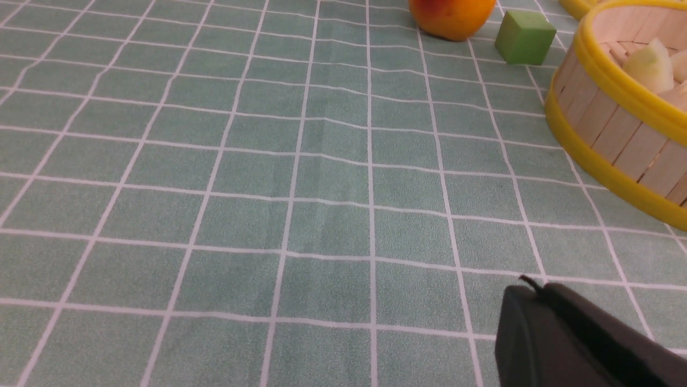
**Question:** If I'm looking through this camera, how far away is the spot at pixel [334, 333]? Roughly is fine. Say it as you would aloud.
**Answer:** twenty-two centimetres

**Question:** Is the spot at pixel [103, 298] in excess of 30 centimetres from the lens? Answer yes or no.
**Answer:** no

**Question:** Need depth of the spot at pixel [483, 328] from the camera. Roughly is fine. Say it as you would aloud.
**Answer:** twenty-four centimetres

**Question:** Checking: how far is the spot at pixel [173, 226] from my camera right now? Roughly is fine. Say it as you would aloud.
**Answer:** twenty-six centimetres

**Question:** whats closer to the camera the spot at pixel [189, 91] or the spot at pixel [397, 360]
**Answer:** the spot at pixel [397, 360]

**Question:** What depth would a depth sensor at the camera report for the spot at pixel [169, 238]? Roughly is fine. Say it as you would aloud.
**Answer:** twenty-five centimetres

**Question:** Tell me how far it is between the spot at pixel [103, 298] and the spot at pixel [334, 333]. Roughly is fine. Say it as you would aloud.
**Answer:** eleven centimetres

